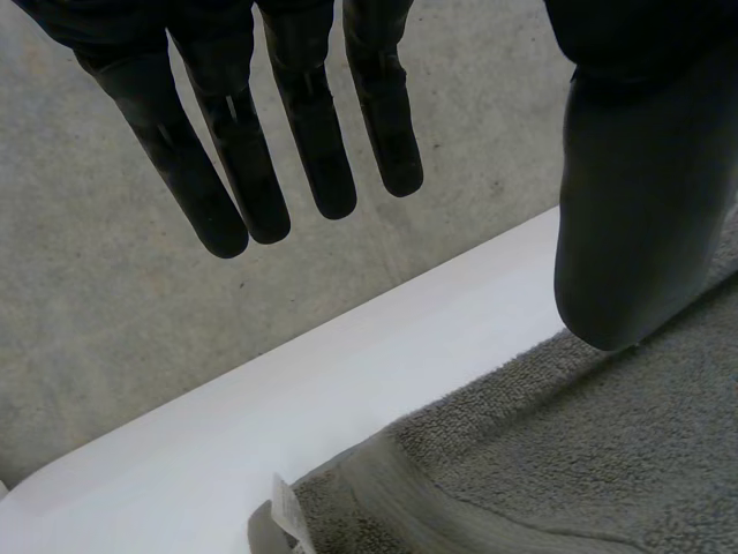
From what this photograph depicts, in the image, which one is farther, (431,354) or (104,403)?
(104,403)

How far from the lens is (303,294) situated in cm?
64.8

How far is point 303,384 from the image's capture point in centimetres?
46.3

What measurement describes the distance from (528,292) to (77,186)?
540 mm

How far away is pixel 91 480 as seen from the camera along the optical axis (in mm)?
456

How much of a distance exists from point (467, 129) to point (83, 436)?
0.688m

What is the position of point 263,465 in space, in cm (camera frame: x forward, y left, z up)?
(34.5, 8.2, -14.1)

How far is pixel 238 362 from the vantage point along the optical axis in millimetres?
628

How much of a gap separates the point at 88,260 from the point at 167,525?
14.75 inches

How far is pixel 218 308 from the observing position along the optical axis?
24.19 inches

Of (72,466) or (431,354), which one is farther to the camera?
(72,466)

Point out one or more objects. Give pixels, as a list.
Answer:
- small label [284, 521]

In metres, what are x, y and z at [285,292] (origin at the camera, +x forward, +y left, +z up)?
(0.640, 0.119, -0.016)

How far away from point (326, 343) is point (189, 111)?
0.342 metres

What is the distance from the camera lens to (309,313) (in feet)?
2.144

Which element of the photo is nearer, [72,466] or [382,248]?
[72,466]

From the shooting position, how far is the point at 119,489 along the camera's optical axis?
16.05 inches

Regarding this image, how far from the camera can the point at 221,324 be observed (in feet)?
2.028
